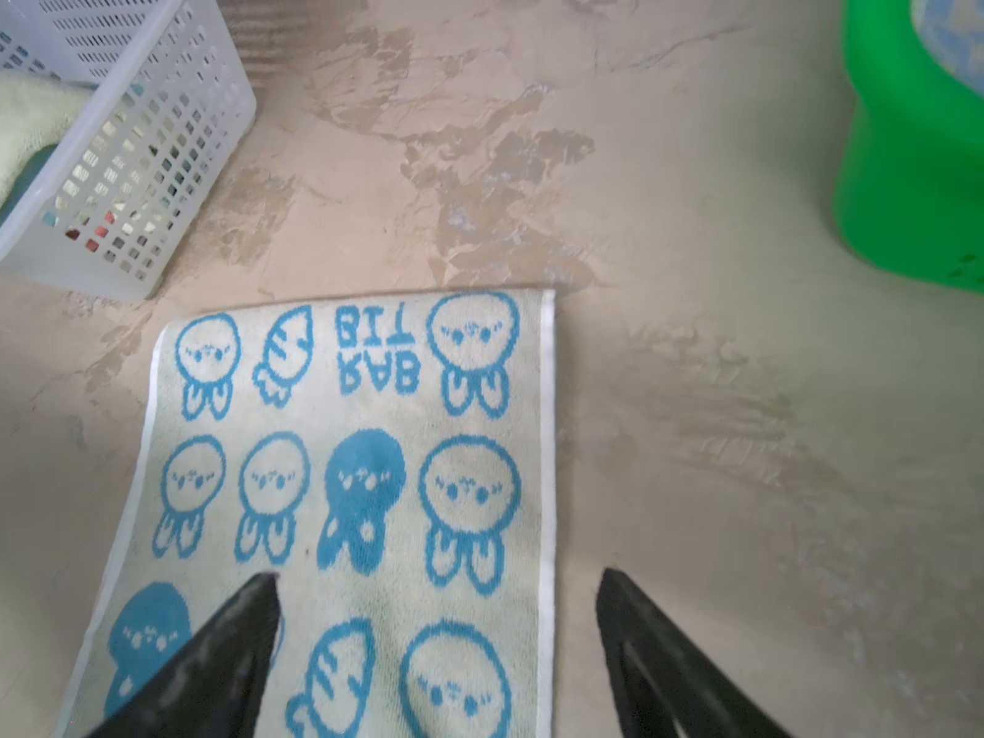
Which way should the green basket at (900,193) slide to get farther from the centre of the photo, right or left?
Right
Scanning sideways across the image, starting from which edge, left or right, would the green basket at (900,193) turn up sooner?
Right
